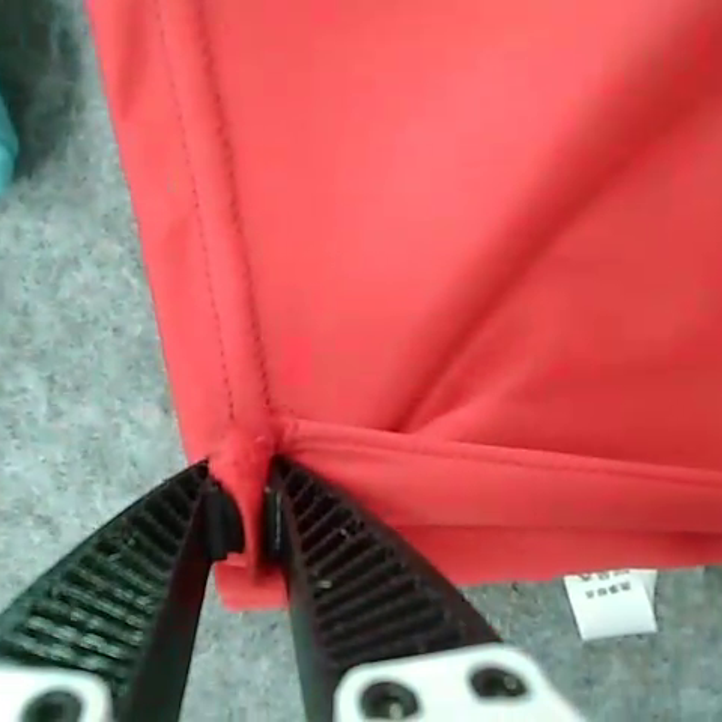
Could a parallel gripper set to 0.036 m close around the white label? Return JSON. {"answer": true}
